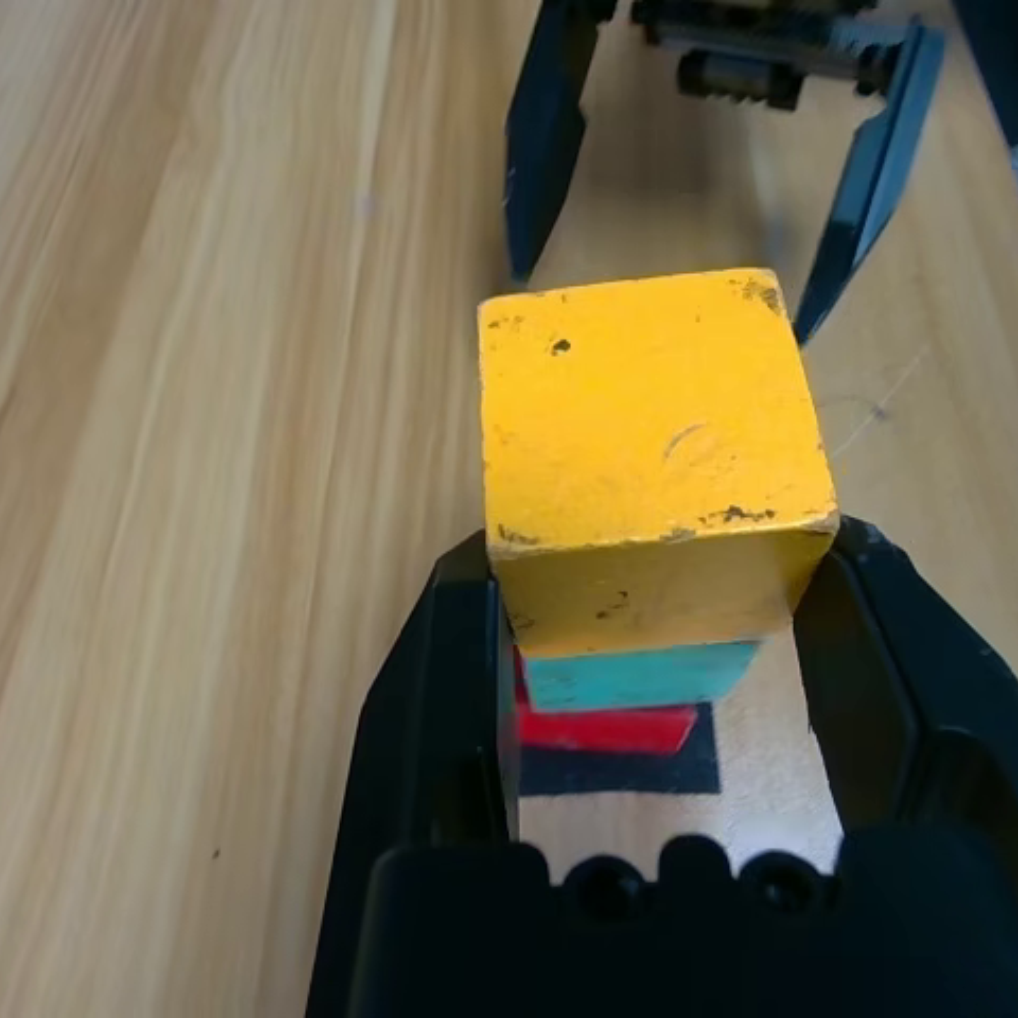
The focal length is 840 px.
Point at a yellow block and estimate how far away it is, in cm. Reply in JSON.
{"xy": [660, 414], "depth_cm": 10.5}
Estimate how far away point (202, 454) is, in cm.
24.8
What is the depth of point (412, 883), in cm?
6.2
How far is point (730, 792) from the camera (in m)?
0.201
